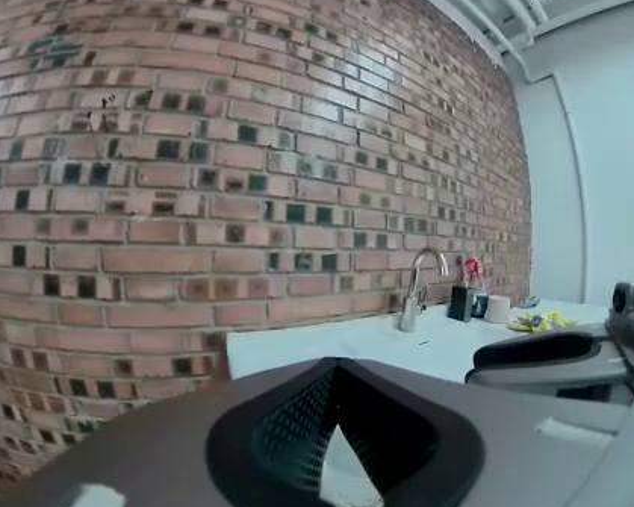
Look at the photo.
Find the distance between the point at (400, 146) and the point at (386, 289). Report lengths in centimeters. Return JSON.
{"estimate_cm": 48}
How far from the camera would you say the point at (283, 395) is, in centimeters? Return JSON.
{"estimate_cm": 7}
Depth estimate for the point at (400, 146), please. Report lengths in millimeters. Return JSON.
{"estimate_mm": 682}
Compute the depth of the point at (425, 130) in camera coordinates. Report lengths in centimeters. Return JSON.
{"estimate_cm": 74}
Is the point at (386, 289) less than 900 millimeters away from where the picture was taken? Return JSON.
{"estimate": true}
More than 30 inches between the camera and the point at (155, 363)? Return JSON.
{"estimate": false}
